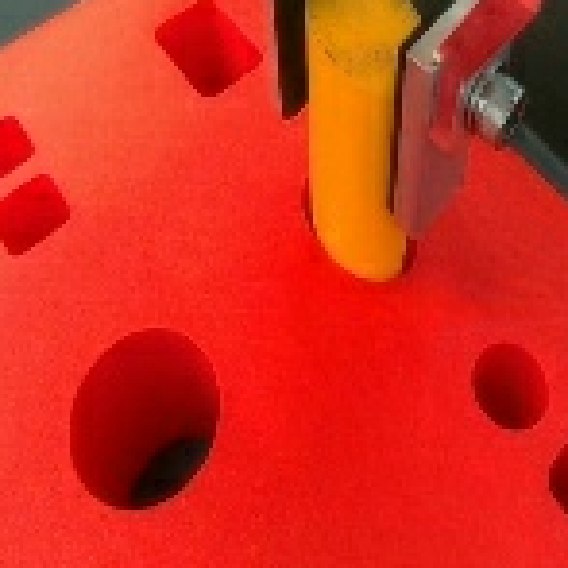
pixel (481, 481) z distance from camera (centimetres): 13.3
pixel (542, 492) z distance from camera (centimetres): 13.1
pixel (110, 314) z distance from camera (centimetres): 15.9
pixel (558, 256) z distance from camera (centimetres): 15.7
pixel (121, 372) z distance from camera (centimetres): 16.1
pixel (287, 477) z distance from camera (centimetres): 13.7
